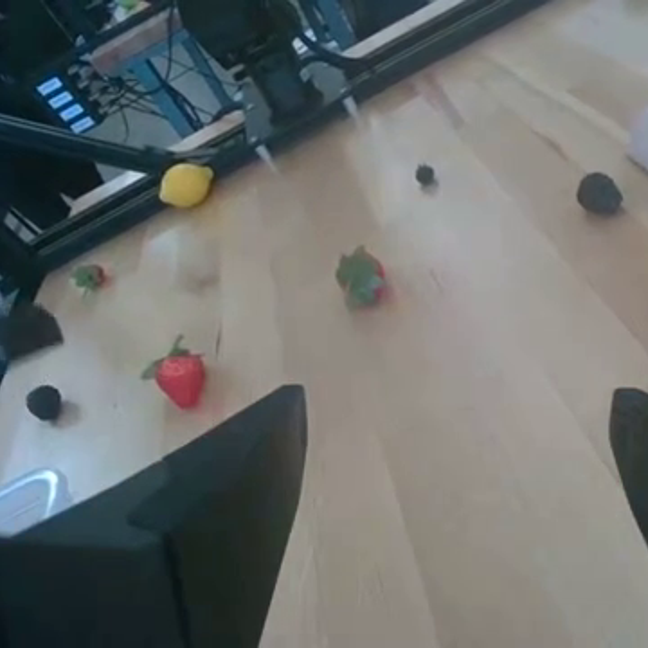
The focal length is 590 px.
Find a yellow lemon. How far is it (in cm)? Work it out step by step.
Position in the image: (184, 191)
Edges: (162, 179), (207, 190)
Span in pixels = sqrt((207 - 162)^2 + (190 - 179)^2) = 46 px
Real span: about 4.7 cm
Depth = focal length * real span / span in pixels = 590 * 4.7 / 46 = 60.3 cm
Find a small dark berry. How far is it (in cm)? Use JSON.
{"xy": [44, 398], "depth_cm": 44.8}
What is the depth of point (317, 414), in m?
0.346
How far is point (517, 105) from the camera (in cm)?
51.1
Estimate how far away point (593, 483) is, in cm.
25.2
